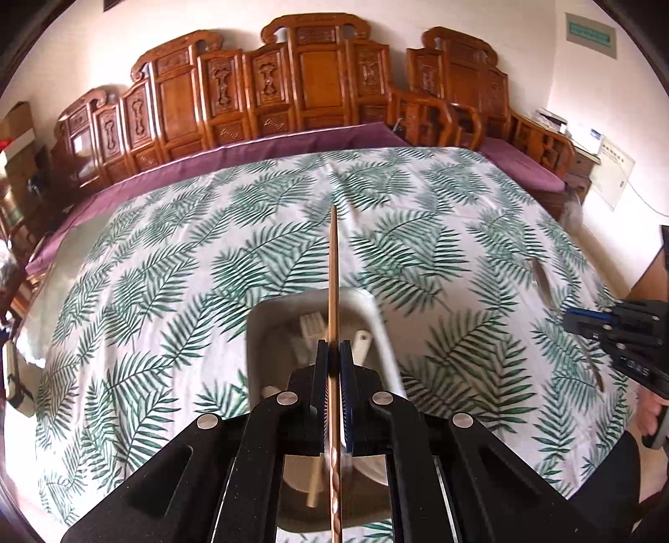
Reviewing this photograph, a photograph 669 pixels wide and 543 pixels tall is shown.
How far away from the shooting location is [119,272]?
357mm

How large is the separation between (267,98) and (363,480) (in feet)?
4.418

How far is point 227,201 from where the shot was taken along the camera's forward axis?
470 millimetres

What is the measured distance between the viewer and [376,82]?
97.2 centimetres

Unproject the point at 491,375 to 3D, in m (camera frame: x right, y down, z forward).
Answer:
(0.177, 0.102, 0.237)

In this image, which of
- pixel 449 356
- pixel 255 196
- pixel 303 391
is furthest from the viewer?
pixel 255 196

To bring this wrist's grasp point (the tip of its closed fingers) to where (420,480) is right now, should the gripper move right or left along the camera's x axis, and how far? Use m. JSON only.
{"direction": "right", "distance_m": 0.022}

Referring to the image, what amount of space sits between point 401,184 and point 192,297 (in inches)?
17.12

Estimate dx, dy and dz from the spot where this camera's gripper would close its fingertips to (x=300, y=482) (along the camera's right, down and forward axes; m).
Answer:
(-0.027, 0.120, 0.026)

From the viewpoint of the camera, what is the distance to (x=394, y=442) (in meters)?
0.064

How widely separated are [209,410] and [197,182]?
544 mm

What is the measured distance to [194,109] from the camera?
2.944ft

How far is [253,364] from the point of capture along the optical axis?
0.706ft

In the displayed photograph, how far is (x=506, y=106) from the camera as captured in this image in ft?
3.388

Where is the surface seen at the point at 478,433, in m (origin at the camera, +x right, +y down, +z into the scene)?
(0.045, 0.046, 0.060)

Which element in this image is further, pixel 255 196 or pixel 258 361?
pixel 255 196

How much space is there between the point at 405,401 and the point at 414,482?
0.114 ft

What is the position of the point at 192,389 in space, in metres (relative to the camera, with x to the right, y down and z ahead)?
(-0.156, 0.116, 0.236)

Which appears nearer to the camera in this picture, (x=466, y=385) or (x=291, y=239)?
(x=466, y=385)

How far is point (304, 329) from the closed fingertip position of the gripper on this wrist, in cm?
14.7

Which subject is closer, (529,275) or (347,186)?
(529,275)

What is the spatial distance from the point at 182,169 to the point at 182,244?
2.562ft

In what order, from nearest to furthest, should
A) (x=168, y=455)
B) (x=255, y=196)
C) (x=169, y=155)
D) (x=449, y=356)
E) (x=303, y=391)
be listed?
(x=168, y=455)
(x=303, y=391)
(x=449, y=356)
(x=255, y=196)
(x=169, y=155)

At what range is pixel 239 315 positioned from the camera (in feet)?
0.979

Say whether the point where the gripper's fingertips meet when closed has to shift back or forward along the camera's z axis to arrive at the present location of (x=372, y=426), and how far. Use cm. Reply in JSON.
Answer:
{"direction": "back", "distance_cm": 5.5}

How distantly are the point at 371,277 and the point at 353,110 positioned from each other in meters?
1.112

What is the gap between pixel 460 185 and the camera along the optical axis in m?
0.498
